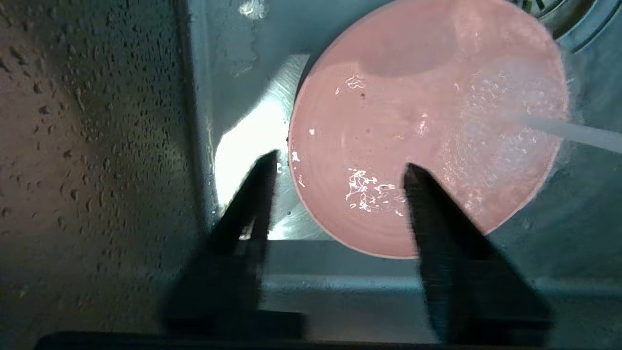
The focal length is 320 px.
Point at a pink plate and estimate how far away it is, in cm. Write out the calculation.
Position in the image: (443, 66)
Opposite edges: (290, 129), (531, 129)
Span in pixels = 531 - 290 = 241 px
Physical span ≈ 17.6 cm
Distance from the camera = focal length * physical span / span in pixels = 320 * 17.6 / 241 = 23.4 cm
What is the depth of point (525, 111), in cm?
22.4
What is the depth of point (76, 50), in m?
0.110
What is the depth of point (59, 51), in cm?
10.2
